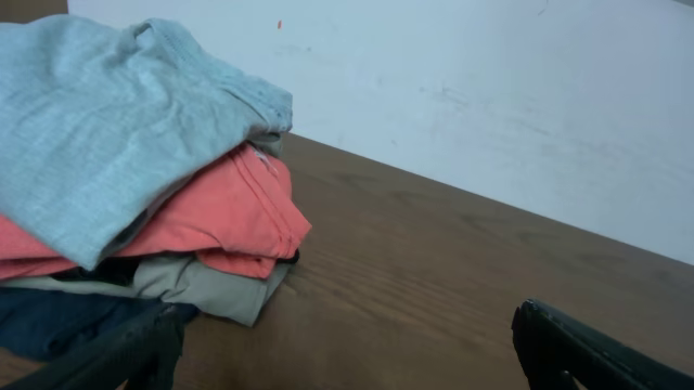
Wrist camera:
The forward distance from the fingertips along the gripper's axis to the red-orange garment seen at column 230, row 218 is 0.137 m.
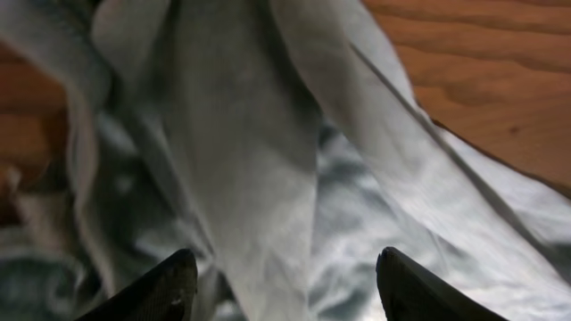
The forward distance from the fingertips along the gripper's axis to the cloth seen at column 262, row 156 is 0.034 m.
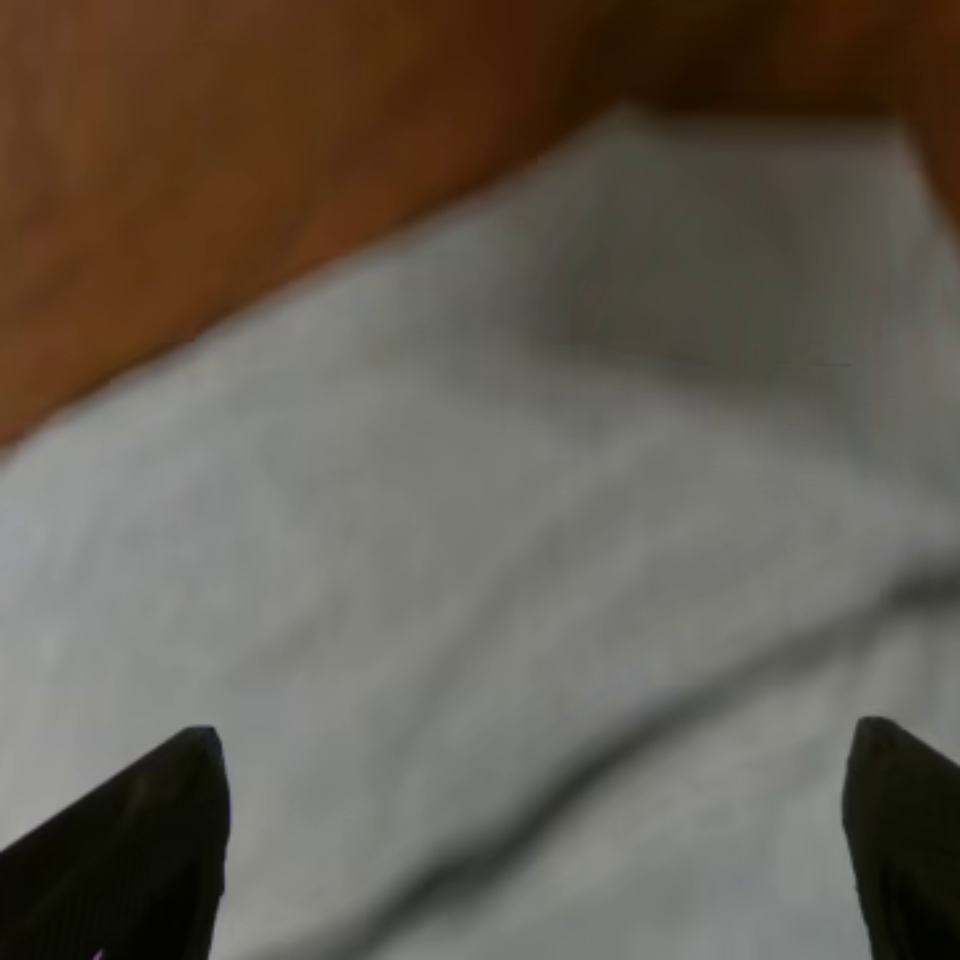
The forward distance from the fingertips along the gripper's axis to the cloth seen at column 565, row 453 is 0.101 m.
